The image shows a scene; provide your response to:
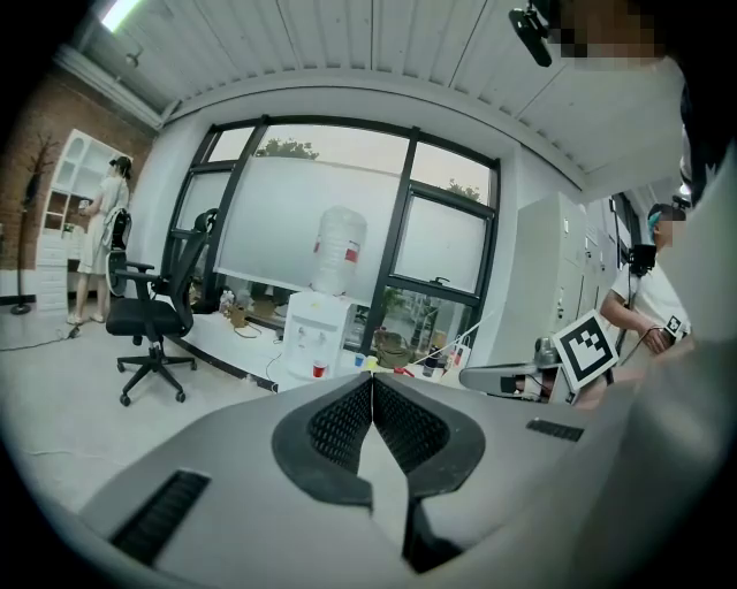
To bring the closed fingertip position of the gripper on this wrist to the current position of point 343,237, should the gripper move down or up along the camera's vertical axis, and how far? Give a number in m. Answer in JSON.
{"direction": "up", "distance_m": 0.336}

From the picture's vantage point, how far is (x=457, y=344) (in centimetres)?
127.9

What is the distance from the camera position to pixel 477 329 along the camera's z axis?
140.1 centimetres

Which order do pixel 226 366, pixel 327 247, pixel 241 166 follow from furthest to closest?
pixel 241 166
pixel 226 366
pixel 327 247

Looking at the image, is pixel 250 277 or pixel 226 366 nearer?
pixel 226 366

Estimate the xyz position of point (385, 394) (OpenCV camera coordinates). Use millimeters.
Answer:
(10, 61, 95)

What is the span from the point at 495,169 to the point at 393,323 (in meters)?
1.969

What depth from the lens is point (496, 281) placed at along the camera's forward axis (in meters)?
1.291

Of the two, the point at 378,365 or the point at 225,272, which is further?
the point at 225,272

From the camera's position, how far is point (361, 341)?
148.4 cm

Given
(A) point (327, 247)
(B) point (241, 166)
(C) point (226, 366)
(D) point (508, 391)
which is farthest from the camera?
(B) point (241, 166)

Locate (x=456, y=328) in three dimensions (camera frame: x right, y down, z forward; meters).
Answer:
(0.832, 0.340, 1.536)

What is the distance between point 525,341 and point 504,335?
195 millimetres

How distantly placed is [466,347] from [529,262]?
31.64 inches

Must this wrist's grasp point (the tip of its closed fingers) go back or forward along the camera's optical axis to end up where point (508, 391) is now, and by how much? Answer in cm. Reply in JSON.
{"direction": "forward", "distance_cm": 5.2}

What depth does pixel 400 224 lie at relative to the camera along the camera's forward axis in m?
1.388

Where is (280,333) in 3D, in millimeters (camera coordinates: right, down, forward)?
(-723, 328, 1306)

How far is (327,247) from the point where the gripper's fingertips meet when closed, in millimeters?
825

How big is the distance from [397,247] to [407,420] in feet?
4.673

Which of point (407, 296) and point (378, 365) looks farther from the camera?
point (407, 296)

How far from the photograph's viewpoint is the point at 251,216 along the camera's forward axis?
1442 mm

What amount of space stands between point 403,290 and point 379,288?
0.761 feet

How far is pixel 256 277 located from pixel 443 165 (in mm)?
2145

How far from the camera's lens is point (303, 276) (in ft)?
4.820

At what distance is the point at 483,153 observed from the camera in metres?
1.380

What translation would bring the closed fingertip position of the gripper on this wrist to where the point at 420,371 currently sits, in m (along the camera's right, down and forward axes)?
(0.414, 0.587, 1.208)

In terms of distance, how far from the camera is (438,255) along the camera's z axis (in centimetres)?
145.0
